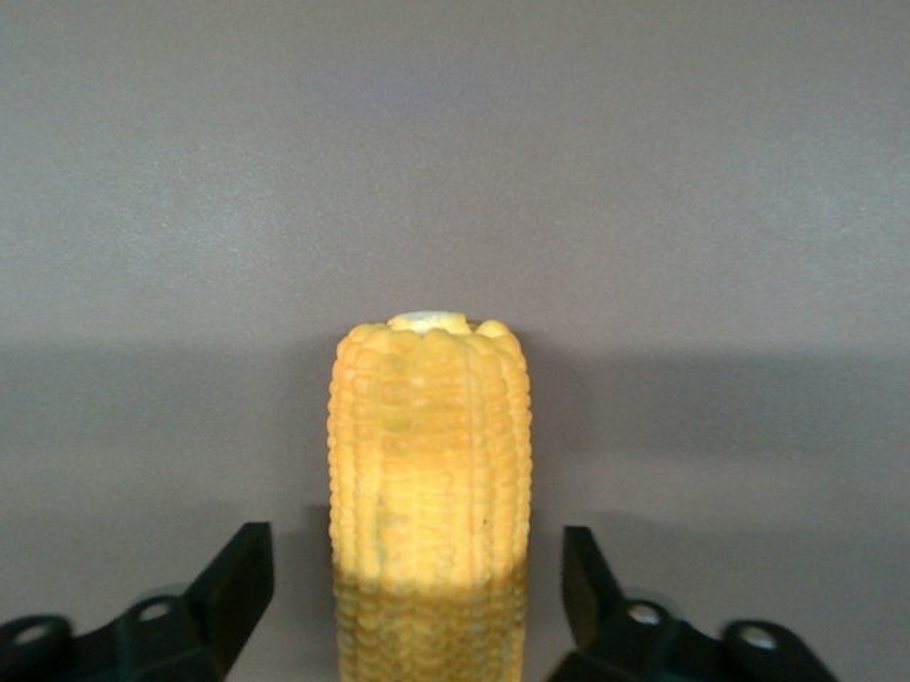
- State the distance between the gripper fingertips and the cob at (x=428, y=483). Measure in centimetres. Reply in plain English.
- Right now, the cob at (x=428, y=483) is 5.2 cm from the gripper tips.
